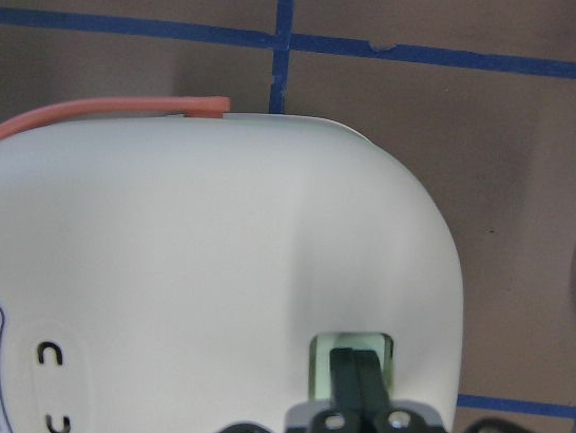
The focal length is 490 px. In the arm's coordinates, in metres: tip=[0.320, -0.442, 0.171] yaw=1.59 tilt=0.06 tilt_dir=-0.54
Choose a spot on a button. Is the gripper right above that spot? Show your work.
Button: at (321, 370)
Going straight down, the gripper lands at: (342, 244)
Offset right in the image ≈ -0.010 m
Offset up in the image ≈ 0.006 m, after correcting for the viewing angle (in raw pixels, the point is below the landing spot)
Image right, in the arm's axes = (cos(yaw), sin(yaw)) = (cos(1.59), sin(1.59)) = (-0.019, 1.000)
Image up, in the arm's axes = (-sin(yaw), cos(yaw)) = (-1.000, -0.019)
Move = offset right · image right + offset up · image up = -0.010 · (-0.019, 1.000) + 0.006 · (-1.000, -0.019) = (-0.006, -0.010) m
Target = tip + move = (0.320, -0.442) + (-0.006, -0.010) = (0.314, -0.452) m
Distance to move = √((-0.006)² + (-0.010)²) = 0.012 m
Lined up (within 0.02 m)? 0.012 < 0.02, so yes
